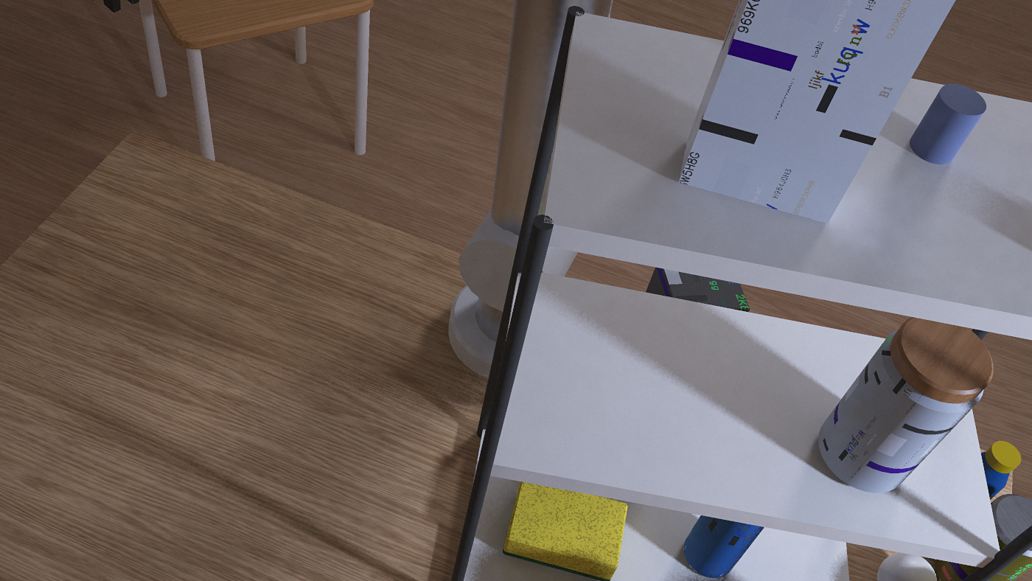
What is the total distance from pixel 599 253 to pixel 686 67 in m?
0.162

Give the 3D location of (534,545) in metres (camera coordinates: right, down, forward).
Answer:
(0.017, 0.241, 0.932)

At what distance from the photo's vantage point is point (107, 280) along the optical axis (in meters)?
1.117

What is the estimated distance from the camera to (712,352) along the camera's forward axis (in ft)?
2.680

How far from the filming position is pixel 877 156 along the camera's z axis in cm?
59.3

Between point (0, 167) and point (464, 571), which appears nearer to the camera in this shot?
point (464, 571)

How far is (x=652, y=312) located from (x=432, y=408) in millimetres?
333

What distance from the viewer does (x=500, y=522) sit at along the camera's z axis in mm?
981

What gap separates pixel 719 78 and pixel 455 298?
66.7 centimetres

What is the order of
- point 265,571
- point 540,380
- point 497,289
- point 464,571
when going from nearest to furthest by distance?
point 540,380
point 464,571
point 265,571
point 497,289

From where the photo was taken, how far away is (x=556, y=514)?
0.954 metres

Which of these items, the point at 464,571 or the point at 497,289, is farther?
the point at 497,289

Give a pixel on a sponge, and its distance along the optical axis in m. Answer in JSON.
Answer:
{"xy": [566, 530], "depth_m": 0.945}

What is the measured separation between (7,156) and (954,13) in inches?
114.49

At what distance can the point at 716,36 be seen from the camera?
302.7 centimetres

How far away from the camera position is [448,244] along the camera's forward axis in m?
2.348

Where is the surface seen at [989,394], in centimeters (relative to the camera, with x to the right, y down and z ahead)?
(110.5, 24.2, 229.7)

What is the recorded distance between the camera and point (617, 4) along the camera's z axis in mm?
3057
